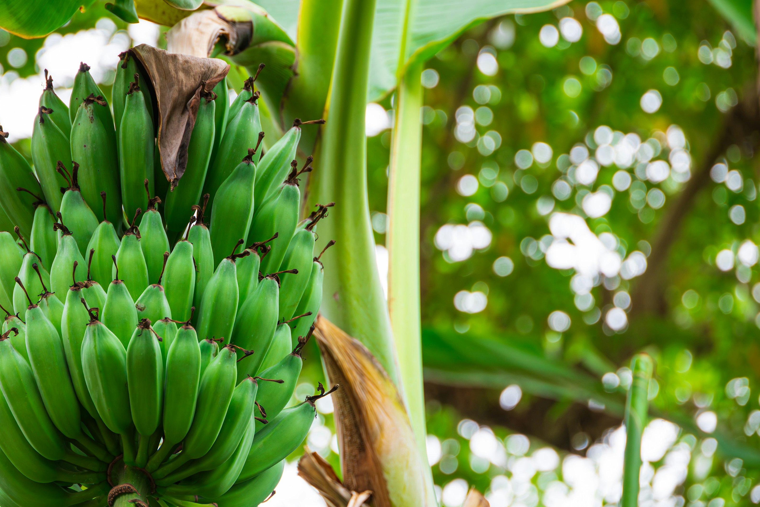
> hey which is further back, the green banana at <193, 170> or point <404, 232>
I'd go with point <404, 232>.
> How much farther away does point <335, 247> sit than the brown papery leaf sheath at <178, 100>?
Point <335, 247> is farther by 21.5 cm.
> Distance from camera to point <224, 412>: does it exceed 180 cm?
no
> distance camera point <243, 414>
That's 83.1 cm.
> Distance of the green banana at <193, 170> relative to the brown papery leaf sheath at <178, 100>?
Just about 5.9 cm.
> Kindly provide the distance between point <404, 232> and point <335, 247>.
That's roughly 15.0 cm.
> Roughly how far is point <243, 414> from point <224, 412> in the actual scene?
Straight line: 1.8 cm.
